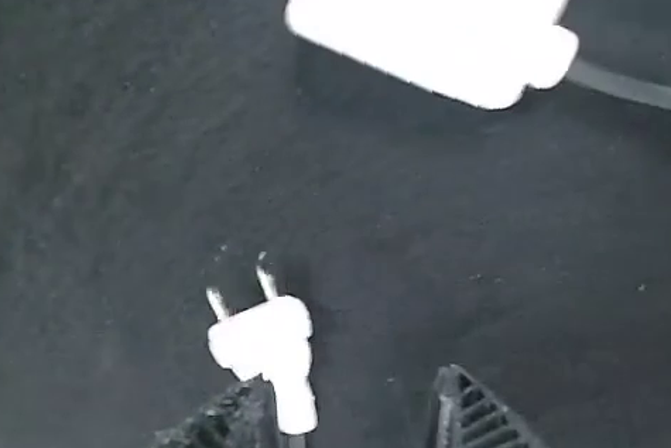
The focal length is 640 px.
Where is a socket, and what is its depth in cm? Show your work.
Position in the image: (432, 28)
Opposite edges: (321, 45), (578, 45)
Size in the image = 578 - 321 = 257 px
Actual size ≈ 5.3 cm
Distance from the camera = focal length × actual size / size in the image = 640 × 5.3 / 257 = 13.2 cm
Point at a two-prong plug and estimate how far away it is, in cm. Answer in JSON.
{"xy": [264, 341], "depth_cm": 15.7}
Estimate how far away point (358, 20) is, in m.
0.125
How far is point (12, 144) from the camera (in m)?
0.150
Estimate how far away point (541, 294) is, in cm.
16.6
